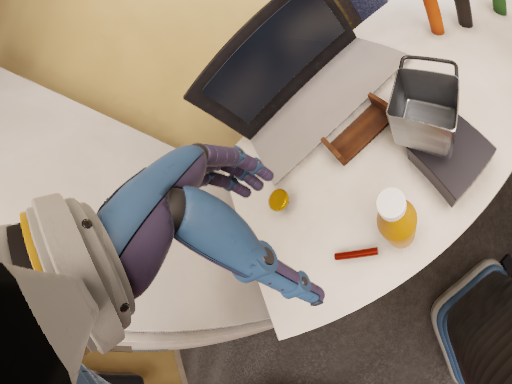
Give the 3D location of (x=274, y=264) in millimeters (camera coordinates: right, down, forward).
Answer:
(11, 42, 108)

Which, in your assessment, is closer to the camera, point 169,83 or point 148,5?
point 148,5

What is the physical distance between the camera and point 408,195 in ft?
0.995

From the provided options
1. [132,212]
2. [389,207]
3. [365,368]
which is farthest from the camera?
[365,368]

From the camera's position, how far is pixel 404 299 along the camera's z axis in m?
0.708

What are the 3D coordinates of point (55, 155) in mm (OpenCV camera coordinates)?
(-599, -109, 364)

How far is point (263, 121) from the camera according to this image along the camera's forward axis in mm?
663

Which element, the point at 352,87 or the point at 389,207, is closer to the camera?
the point at 389,207

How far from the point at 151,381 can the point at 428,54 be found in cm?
320.5

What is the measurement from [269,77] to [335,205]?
425mm

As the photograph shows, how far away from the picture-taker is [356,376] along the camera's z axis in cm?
66.7

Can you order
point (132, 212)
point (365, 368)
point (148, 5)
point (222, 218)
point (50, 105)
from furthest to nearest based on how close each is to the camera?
point (365, 368)
point (148, 5)
point (50, 105)
point (222, 218)
point (132, 212)

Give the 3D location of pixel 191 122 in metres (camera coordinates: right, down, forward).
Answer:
(-0.339, -0.366, 0.958)

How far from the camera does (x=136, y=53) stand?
60.5 centimetres

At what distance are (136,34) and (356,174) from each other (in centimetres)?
98.1

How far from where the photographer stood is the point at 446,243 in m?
0.223

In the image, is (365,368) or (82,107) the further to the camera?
(365,368)

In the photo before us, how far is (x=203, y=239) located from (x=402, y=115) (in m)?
0.418

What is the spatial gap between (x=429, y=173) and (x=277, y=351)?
1429mm

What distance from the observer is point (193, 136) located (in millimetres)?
1022

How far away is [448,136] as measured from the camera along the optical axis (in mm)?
176

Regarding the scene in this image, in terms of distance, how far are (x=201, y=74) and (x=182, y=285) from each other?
1.935 feet

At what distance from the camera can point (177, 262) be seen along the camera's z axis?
506 millimetres
